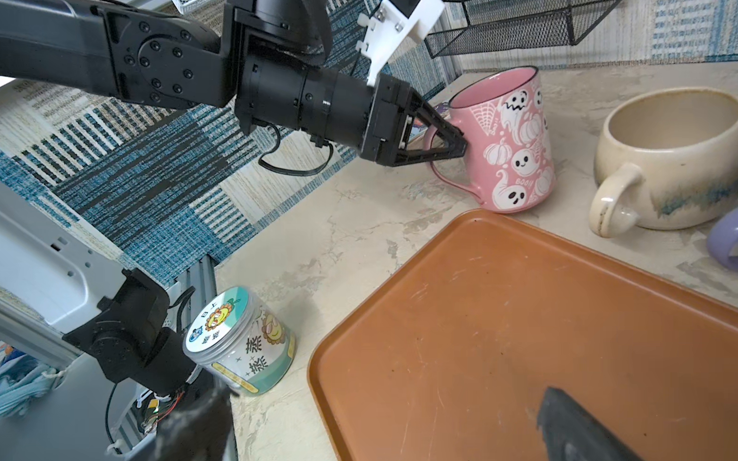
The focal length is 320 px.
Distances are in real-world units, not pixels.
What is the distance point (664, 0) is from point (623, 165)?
0.374 m

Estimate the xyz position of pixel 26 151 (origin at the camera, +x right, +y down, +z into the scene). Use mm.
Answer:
(-544, -118, 537)

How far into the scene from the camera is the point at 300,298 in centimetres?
44.8

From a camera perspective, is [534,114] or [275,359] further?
[275,359]

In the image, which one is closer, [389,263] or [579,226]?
[579,226]

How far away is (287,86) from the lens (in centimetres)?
26.4

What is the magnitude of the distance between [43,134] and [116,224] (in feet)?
0.545

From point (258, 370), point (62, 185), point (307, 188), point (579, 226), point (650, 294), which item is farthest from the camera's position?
point (307, 188)

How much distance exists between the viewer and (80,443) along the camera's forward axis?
44.4cm

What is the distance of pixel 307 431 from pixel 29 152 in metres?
0.614

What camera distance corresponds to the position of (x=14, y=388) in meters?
0.558

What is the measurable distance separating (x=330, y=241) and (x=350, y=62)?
0.421 m

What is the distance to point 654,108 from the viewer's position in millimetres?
266

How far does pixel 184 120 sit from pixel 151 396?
1.449ft

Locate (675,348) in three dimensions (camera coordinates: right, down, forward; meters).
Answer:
(0.209, 0.075, 0.205)

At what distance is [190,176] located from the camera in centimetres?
65.2

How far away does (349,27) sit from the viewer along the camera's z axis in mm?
691

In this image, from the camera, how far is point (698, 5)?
39.1 cm

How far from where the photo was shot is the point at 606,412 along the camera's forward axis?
0.200 metres

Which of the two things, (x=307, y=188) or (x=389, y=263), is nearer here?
(x=389, y=263)

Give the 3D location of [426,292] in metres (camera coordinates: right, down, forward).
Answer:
(0.063, 0.063, 0.343)

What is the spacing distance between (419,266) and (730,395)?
25.6cm

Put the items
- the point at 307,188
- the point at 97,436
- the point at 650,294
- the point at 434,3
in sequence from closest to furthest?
1. the point at 650,294
2. the point at 434,3
3. the point at 97,436
4. the point at 307,188
